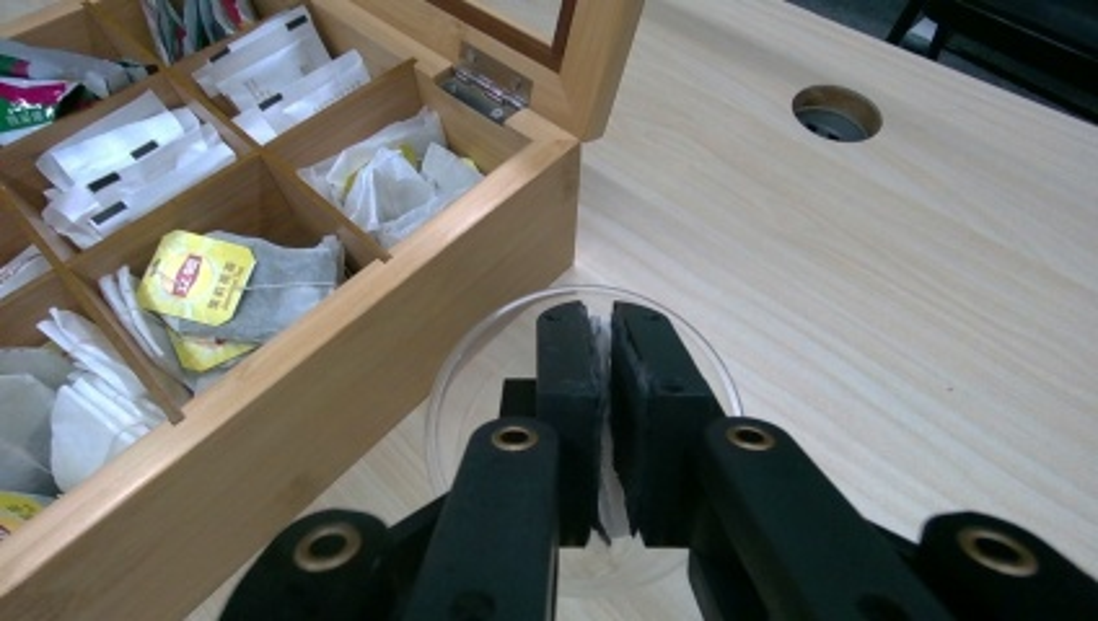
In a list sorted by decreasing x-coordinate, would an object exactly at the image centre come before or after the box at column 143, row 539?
before
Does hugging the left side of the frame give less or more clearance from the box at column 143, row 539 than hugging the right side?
less
